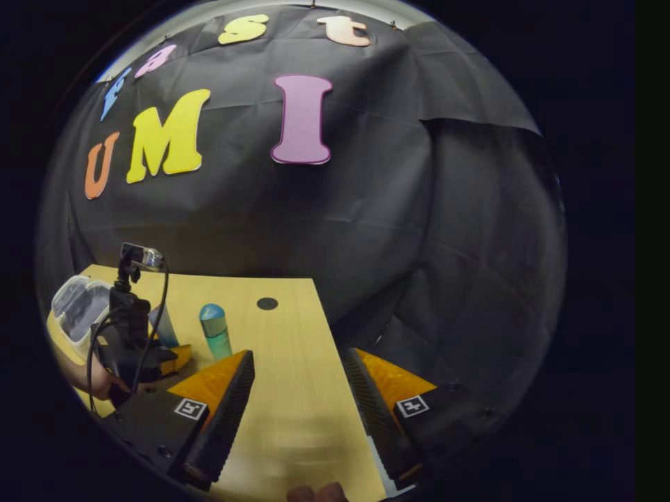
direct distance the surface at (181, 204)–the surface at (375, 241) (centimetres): 66.4
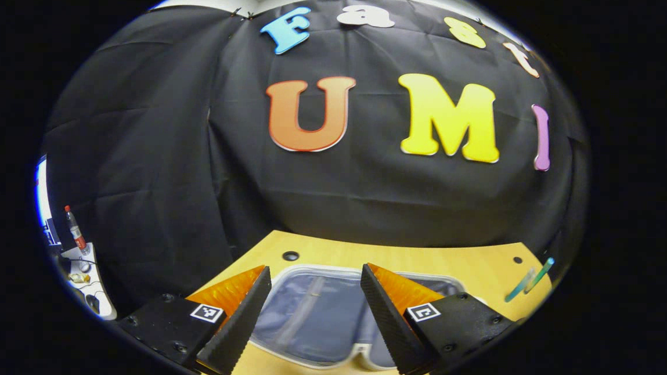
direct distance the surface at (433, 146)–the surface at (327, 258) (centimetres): 48.0
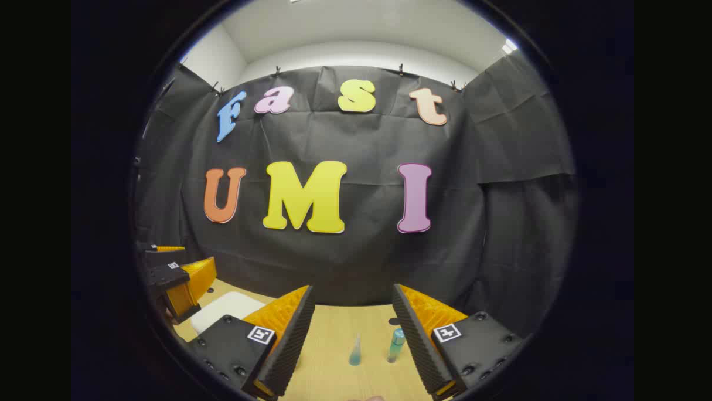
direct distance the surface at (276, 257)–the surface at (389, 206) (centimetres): 55.0
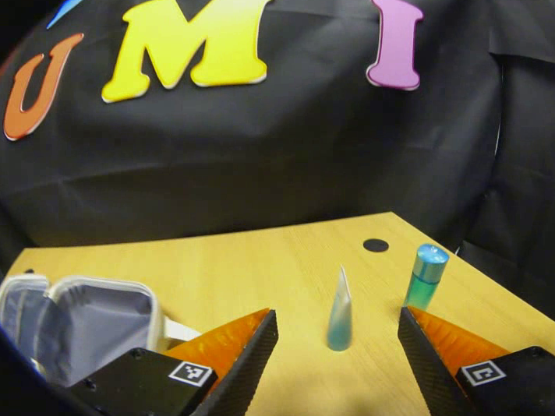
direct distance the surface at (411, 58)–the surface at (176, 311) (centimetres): 73.1
